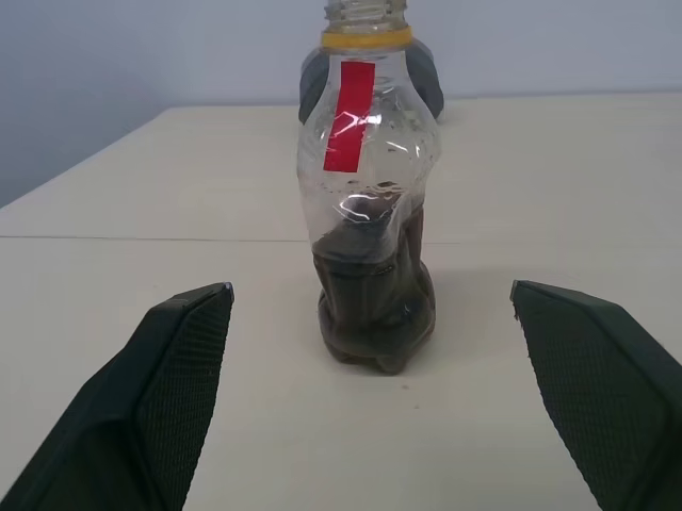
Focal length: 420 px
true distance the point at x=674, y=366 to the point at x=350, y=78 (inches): 5
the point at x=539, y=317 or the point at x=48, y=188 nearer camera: point at x=539, y=317
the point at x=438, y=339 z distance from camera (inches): 8
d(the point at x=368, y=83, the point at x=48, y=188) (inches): 16
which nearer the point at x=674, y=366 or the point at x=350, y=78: point at x=674, y=366
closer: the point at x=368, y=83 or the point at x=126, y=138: point at x=368, y=83
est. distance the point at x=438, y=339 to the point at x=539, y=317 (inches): 5
